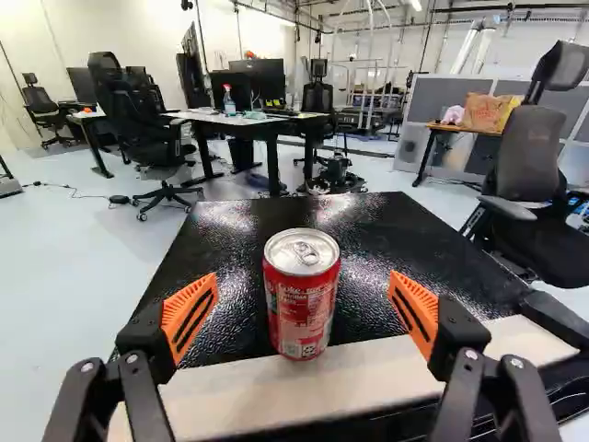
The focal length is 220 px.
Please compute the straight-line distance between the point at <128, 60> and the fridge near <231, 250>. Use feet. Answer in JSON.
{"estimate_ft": 20.7}
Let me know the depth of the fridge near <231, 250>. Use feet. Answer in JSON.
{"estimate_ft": 1.0}
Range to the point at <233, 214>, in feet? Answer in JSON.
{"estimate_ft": 1.3}
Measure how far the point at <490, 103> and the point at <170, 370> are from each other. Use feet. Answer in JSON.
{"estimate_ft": 9.7}
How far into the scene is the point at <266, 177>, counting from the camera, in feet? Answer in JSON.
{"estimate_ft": 9.7}
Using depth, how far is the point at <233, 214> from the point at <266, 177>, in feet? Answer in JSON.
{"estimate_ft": 8.8}
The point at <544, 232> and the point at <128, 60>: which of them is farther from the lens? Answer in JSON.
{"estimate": "point at <128, 60>"}
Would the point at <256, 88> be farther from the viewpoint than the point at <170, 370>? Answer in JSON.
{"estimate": true}
